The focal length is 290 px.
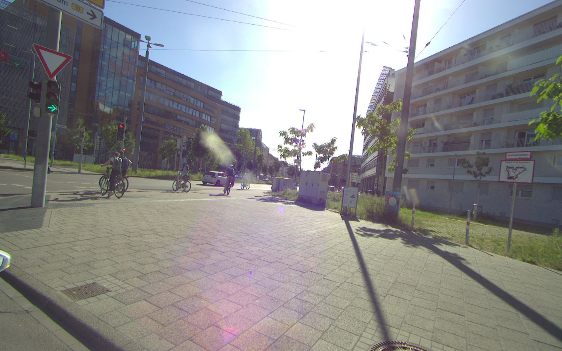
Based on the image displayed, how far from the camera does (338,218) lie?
37.2ft

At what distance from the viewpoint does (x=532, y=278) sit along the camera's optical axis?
17.5 feet

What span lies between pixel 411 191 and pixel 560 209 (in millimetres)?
18581

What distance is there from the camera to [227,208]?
1104 centimetres

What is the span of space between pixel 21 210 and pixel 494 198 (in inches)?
1575

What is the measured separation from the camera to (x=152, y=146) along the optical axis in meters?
75.3

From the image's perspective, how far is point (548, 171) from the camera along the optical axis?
27.9m

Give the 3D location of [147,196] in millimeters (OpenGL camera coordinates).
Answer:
(-6059, -554, -12941)

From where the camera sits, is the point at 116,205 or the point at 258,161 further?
the point at 258,161

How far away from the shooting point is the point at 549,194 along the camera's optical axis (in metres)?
28.1

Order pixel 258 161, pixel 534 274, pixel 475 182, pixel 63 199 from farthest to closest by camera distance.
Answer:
pixel 258 161, pixel 475 182, pixel 63 199, pixel 534 274

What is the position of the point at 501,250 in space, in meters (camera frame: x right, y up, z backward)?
(6.06, -1.78, -7.98)

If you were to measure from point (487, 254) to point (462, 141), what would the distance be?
36.0m

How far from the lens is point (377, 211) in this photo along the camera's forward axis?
38.8 feet

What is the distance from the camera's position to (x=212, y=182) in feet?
93.5

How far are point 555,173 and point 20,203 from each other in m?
38.4

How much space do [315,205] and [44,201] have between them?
12.0 m

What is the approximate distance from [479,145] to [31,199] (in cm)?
4074

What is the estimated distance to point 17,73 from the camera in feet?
155

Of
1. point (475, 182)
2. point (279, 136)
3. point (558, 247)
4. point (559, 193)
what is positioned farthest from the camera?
point (475, 182)

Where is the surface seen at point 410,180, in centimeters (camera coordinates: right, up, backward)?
(2005, 43, -4518)

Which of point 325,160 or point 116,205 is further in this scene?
point 325,160

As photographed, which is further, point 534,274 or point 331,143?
point 331,143
